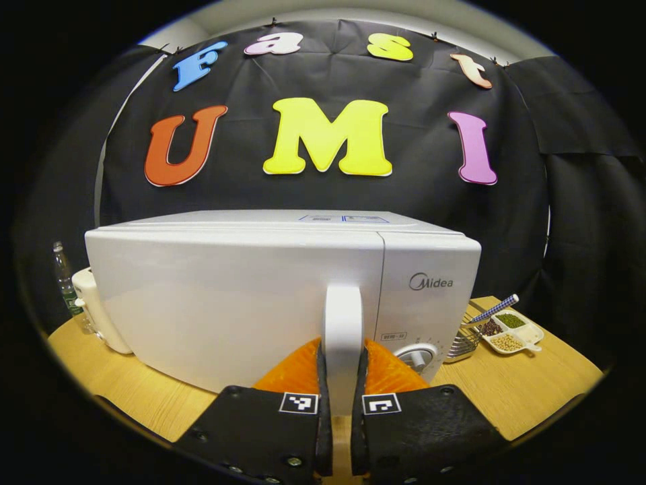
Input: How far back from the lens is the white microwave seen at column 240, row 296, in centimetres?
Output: Roughly 12.3 centimeters.
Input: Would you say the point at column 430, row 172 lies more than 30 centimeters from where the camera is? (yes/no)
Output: Yes.
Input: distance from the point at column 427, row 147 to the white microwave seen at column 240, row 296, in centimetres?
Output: Roughly 63.0 centimeters.
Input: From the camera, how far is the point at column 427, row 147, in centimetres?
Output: Roughly 51.4 centimeters.
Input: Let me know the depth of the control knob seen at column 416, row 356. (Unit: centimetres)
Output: Roughly 12.5 centimeters.
